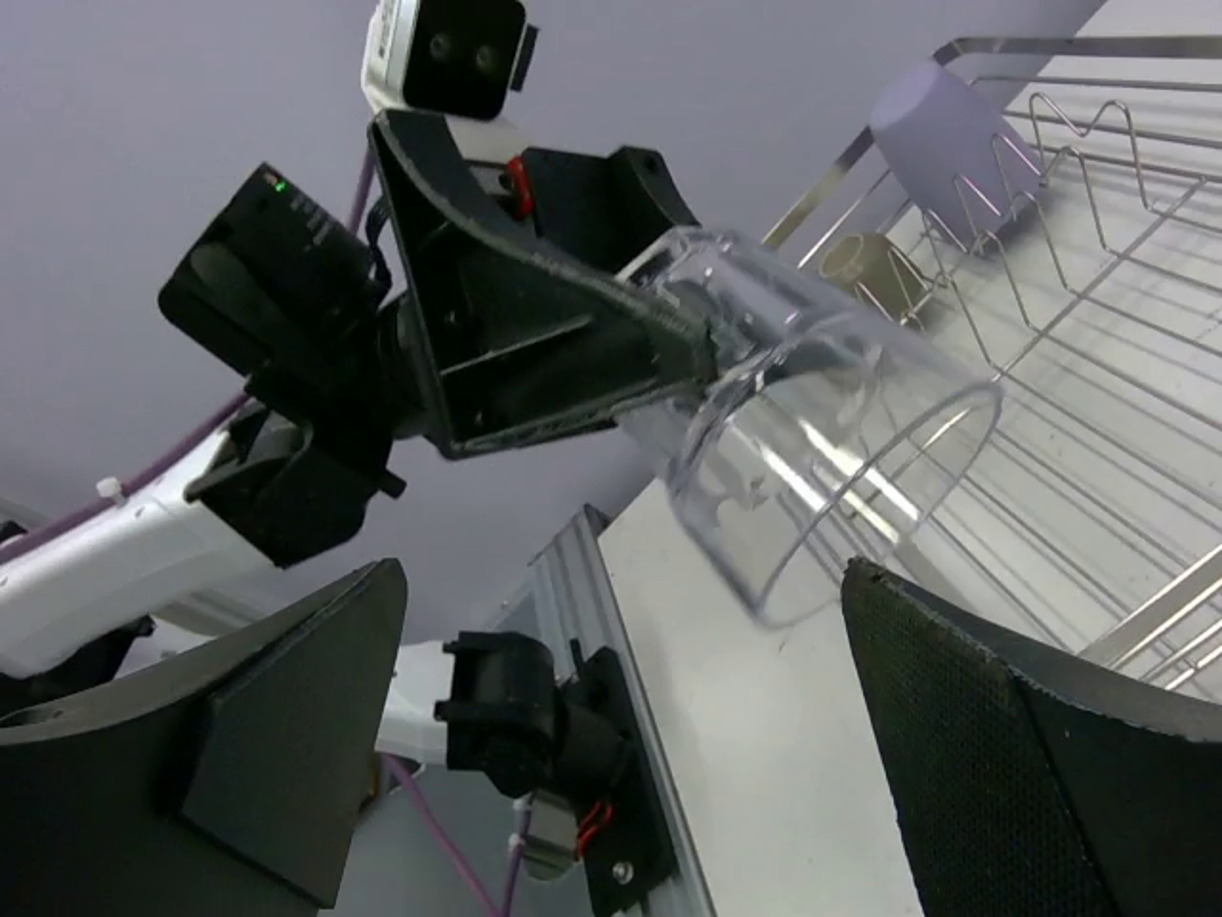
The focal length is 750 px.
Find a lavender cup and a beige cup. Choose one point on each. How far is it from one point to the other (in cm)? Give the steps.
Lavender cup: at (948, 123), depth ≈ 47.2 cm
Beige cup: at (871, 276), depth ≈ 52.3 cm
Gap in the image plane ≈ 9.1 cm
Depth gap = 52.3 - 47.2 = 5.1 cm
Total distance = √(gap in the image plane² + depth gap²) = √(9.1² + 5.1²) = 10.4 cm
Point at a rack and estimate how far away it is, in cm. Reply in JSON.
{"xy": [1108, 306], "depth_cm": 43.6}
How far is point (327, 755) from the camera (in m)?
0.110
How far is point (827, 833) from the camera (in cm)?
40.3
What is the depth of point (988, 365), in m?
0.487
